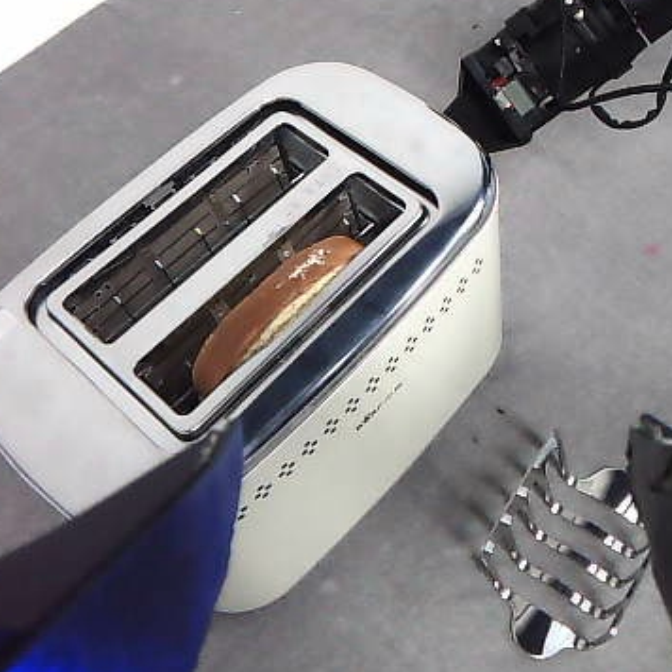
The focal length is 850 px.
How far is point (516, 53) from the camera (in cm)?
52.5
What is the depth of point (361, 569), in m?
0.496
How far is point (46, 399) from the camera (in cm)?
36.6
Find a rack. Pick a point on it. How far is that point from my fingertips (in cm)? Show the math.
Where the fingertips would meet: at (438, 448), depth ≈ 13.3 cm
Rack: at (561, 563), depth ≈ 48.6 cm
Forward = object depth - fingertip depth = 48.6 - 13.3 = 35.3 cm
Right of the fingertips ≈ 6.9 cm
Down from the fingertips ≈ 13.7 cm
Straight-line distance = √(forward² + right² + down²) = √(35.3² + 6.9² + 13.7²) = 38.5 cm
